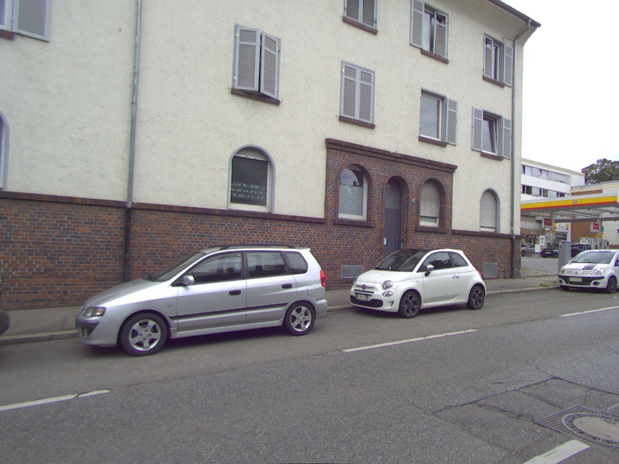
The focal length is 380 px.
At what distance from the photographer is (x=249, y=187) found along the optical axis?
10805mm

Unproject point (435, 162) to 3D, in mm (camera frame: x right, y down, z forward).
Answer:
(4668, -2463, 14129)

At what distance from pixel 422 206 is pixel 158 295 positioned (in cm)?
1099

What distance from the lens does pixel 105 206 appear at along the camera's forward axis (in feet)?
28.9

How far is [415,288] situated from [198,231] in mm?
5530

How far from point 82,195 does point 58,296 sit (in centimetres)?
218

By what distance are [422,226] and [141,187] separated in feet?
30.6

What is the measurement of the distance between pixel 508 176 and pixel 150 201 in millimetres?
14710

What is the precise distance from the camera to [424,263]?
28.1 ft

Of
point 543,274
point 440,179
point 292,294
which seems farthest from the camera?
point 543,274

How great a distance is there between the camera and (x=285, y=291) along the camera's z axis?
6.42m

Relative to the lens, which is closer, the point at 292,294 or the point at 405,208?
the point at 292,294

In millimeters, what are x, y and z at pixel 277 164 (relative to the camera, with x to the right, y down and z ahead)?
(-933, -1888, 11057)

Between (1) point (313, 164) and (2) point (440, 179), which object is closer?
(1) point (313, 164)

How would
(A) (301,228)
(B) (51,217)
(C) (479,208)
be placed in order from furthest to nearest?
(C) (479,208), (A) (301,228), (B) (51,217)

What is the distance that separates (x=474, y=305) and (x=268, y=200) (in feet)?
20.0

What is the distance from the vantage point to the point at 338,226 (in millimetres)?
12018

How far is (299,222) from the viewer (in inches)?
446

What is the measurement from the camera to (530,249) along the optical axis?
41.0m

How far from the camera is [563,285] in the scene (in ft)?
45.9

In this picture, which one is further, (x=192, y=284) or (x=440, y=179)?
(x=440, y=179)

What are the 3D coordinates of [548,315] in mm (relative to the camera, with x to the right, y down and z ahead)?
(5061, 1696, 7998)

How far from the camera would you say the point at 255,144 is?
10716 mm
